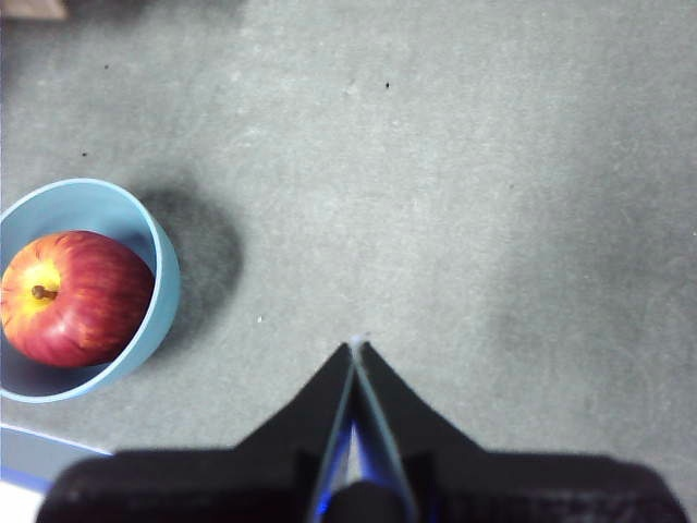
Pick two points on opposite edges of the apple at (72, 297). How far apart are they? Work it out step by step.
True span: about 6.9 cm
Edge pixels: (40, 361), (103, 236)
Apparent span = sqrt((103 - 40)^2 + (361 - 236)^2) = 140 px
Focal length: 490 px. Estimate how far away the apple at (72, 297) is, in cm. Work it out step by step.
Depth = focal length * true span / apparent span = 490 * 6.9 / 140 = 24.1 cm
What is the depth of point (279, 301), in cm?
29.1
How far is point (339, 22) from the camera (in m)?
0.337
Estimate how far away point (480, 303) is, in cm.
26.8
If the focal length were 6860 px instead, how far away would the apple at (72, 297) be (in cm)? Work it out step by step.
Depth = focal length * true span / apparent span = 6860 * 6.9 / 140 = 338.1 cm
